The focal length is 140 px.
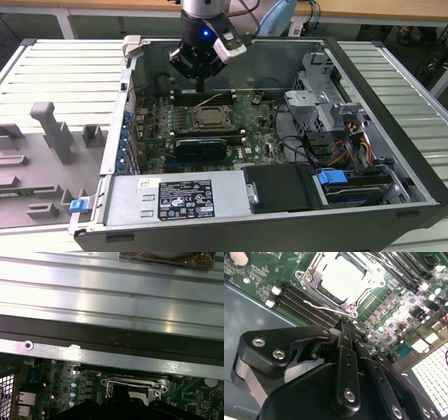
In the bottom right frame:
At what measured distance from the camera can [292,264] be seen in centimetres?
17.1

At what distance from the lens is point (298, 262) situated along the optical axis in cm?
17.0

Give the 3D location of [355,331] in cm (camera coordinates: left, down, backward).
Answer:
(-3.3, -0.6, -21.8)

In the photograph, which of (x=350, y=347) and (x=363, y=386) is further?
(x=350, y=347)

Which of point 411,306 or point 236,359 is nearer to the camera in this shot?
point 236,359

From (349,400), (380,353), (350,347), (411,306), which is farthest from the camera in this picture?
(380,353)

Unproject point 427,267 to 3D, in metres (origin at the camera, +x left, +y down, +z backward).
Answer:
(-0.114, -0.083, -0.170)

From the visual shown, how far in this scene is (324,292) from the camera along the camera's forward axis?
0.612ft

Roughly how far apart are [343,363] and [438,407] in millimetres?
156

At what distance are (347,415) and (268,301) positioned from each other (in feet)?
0.556

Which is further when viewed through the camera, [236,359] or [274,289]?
[274,289]

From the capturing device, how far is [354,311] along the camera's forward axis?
203 mm

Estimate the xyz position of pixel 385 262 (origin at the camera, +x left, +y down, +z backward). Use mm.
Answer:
(-62, -90, -169)

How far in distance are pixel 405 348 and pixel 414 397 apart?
16.3 centimetres

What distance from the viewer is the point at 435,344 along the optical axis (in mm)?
200

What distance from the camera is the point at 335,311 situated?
20.4 cm

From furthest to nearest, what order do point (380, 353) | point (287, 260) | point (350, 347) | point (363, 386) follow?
point (380, 353) > point (287, 260) > point (350, 347) > point (363, 386)

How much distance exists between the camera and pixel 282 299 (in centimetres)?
18.8

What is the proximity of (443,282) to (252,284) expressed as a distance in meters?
0.255

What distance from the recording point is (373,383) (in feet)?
0.262

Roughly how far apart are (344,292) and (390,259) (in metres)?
0.067

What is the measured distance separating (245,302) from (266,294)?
29 millimetres

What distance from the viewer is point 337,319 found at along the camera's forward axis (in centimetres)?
20.8
